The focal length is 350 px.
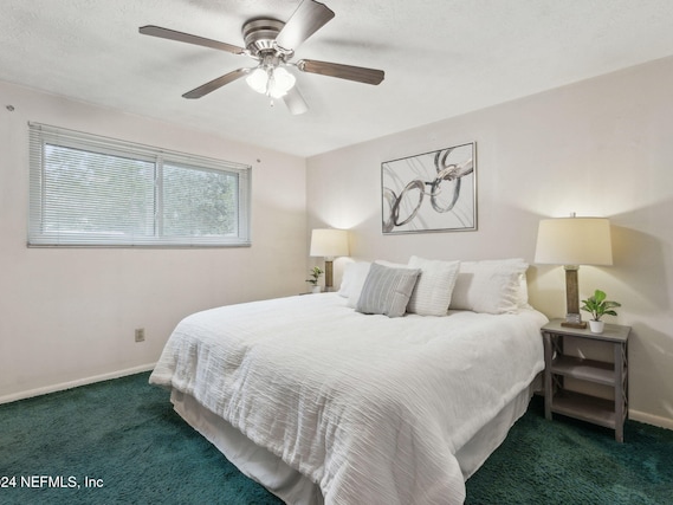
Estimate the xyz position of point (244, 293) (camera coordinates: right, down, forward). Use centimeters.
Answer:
(-100, 45, 387)

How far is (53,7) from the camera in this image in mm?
1761

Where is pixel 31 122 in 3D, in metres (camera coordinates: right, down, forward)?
(-2.23, -0.96, 2.68)

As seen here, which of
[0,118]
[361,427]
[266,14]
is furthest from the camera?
[0,118]

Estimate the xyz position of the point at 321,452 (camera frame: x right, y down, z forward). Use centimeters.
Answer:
(-6, 75, 132)

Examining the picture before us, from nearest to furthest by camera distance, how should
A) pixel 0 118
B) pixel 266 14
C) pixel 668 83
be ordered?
pixel 266 14, pixel 668 83, pixel 0 118

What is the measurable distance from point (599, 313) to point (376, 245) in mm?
2056

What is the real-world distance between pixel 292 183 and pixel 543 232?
2939 mm

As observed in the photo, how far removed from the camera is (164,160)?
11.0ft

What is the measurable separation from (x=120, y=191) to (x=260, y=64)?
1.93 meters

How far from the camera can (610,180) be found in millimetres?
2265

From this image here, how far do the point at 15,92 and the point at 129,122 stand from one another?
71 cm

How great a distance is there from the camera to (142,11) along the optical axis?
5.81 ft

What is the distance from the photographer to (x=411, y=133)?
133 inches

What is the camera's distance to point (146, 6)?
5.70ft

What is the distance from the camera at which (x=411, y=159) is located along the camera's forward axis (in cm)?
335

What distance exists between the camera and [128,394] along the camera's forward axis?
2.69 metres

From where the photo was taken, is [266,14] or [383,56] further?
[383,56]

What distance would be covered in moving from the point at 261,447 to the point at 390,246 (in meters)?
2.34

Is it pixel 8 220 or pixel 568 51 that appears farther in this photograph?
pixel 8 220

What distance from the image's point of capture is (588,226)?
2.07 metres

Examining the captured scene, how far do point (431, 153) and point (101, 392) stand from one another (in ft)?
11.0

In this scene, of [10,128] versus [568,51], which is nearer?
[568,51]
